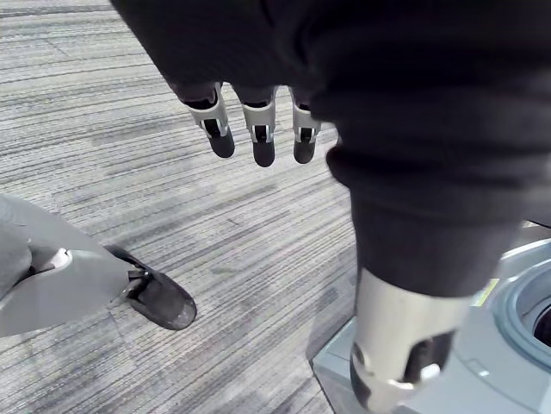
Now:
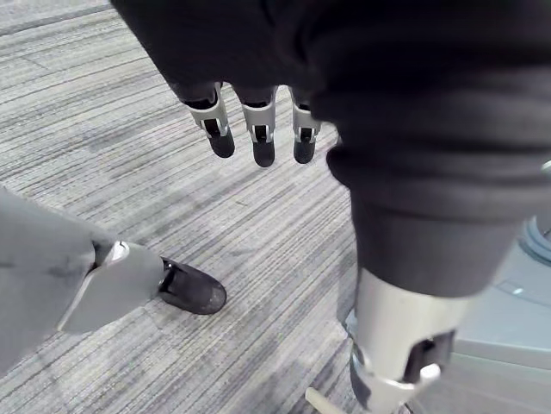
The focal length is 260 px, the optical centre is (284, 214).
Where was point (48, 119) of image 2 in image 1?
[57, 105]
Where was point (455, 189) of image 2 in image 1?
on the gripper
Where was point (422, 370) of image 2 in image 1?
on the gripper
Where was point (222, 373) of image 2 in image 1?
[176, 392]
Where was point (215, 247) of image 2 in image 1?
[197, 261]
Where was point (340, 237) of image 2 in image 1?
[324, 272]
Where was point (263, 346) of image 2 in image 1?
[224, 371]
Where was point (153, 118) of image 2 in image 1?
[162, 123]
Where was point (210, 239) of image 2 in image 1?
[193, 252]
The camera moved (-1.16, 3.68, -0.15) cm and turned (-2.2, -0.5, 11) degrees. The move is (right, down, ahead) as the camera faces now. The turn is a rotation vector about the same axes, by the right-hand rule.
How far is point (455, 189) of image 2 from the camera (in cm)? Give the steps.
In image 1: it moves with the camera, so can't triangulate
Estimated depth: about 5.1 cm
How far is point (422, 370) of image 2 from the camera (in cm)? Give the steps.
In image 1: it moves with the camera, so can't triangulate
Estimated depth: about 7.5 cm
